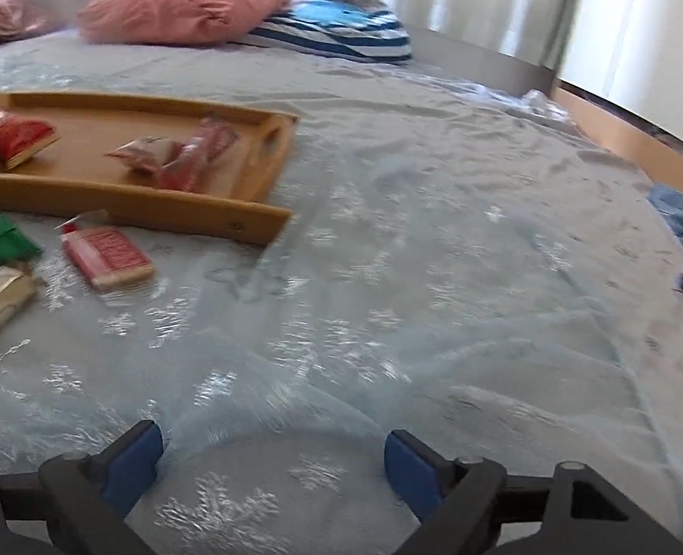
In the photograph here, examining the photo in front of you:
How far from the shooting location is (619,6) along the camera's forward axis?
1.016 meters

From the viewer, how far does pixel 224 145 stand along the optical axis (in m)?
0.364

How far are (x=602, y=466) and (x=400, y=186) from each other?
0.287 m

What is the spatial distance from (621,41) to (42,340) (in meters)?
1.451

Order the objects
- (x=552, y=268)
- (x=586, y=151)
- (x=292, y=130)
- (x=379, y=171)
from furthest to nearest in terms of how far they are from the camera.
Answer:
(x=586, y=151) → (x=379, y=171) → (x=292, y=130) → (x=552, y=268)

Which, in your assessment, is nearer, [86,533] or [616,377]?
[86,533]

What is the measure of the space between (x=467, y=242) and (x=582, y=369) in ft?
0.461

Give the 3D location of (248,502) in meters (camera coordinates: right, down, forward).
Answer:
(-0.027, 0.069, 0.131)

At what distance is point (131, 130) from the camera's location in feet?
1.290

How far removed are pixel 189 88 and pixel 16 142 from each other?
342 millimetres

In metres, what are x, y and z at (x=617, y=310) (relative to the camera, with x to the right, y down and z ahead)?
(0.214, 0.020, 0.316)

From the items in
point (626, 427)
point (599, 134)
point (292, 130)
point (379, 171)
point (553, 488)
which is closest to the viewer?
point (553, 488)

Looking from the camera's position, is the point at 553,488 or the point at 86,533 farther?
the point at 553,488

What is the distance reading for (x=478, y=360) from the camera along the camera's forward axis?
0.217 meters

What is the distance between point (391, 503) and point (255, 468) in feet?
0.152

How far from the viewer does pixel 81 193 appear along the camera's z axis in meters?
0.250

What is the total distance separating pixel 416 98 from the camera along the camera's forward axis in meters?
0.866

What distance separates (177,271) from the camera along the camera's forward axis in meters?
0.237

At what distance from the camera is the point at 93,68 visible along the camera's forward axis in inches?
26.67

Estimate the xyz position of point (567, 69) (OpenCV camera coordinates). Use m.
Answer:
(0.804, -0.730, 1.384)

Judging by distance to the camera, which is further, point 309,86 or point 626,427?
point 309,86

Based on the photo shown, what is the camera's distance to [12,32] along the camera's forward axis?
102.3cm

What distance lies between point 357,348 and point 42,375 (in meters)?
0.135
